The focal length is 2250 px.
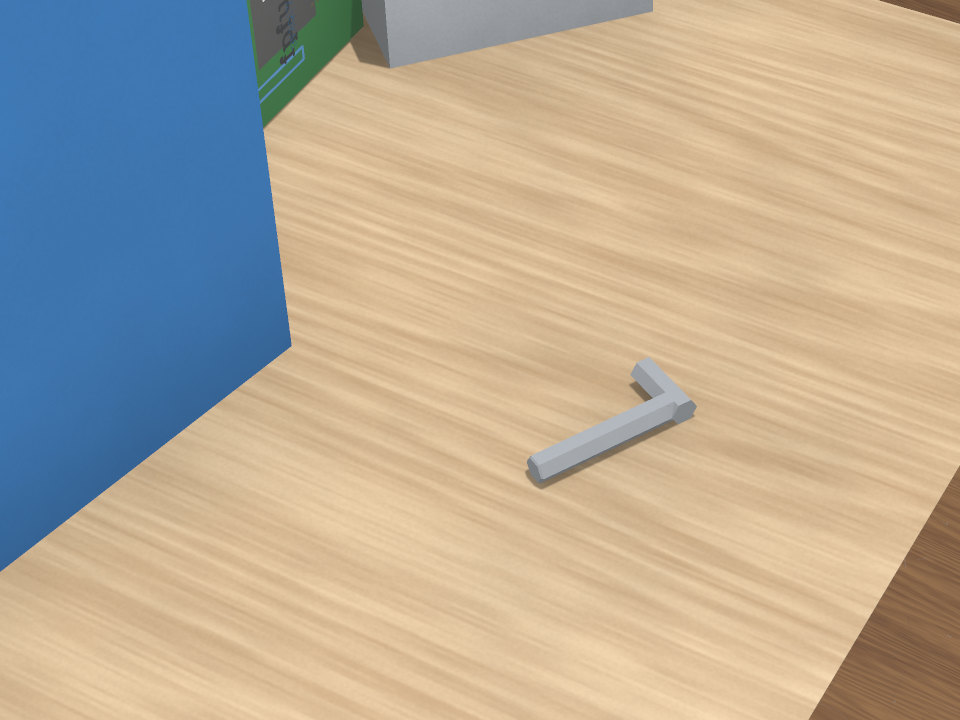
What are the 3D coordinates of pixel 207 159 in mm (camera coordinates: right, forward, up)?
(-51, 425, 38)

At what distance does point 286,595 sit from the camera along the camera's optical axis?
1.395 ft

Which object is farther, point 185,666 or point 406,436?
point 406,436

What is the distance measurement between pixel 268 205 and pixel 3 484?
7.6 cm

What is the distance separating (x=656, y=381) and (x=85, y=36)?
0.453 feet

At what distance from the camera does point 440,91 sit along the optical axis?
0.536 meters

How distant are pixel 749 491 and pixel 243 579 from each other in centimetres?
9.9

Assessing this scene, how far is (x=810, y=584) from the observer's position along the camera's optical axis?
422 mm

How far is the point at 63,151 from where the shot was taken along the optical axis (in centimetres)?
39.4

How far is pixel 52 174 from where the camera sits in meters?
0.394

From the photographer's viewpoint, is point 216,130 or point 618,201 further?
point 618,201

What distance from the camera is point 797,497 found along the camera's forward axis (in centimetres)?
43.8

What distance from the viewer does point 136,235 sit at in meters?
0.419

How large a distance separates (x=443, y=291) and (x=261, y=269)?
0.048 metres

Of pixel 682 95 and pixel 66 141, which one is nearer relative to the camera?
pixel 66 141

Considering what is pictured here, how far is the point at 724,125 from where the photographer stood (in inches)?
20.58

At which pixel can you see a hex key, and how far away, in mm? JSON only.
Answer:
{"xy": [619, 425], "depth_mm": 447}

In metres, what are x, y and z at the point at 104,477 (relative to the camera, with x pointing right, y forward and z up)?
(-0.074, 0.444, -0.023)
